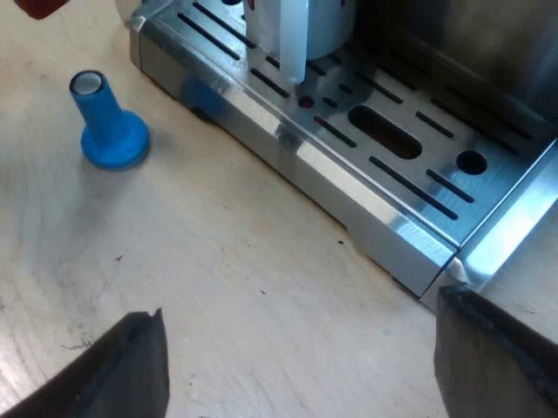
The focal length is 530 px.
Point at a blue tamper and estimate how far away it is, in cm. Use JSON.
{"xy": [115, 137], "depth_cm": 39.1}
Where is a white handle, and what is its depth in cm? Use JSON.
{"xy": [293, 26], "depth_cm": 30.5}
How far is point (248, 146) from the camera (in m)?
0.388
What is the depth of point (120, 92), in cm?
44.4
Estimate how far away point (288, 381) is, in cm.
33.4
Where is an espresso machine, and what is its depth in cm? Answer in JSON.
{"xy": [417, 131], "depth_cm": 35.2}
